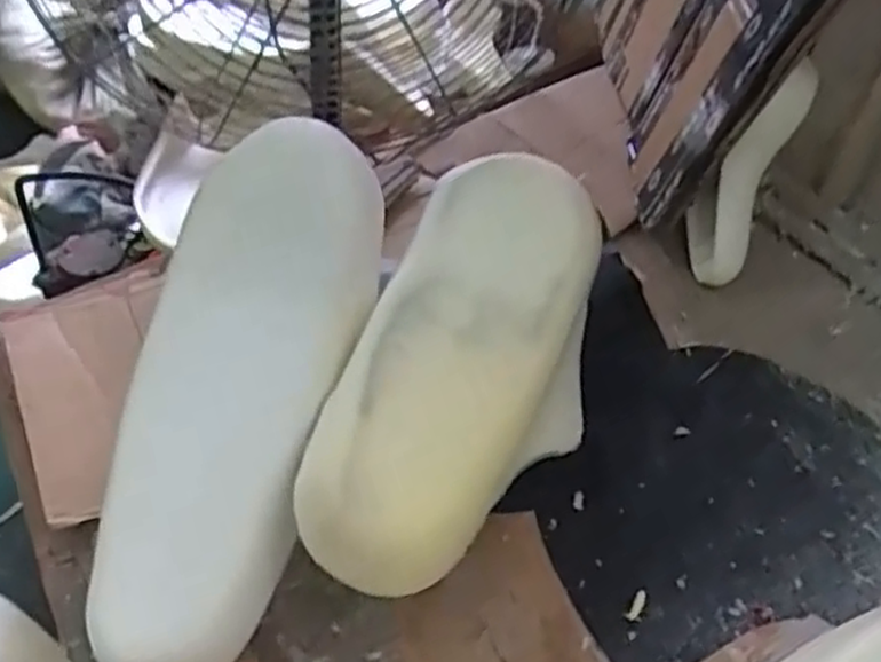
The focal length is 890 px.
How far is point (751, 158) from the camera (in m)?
0.866
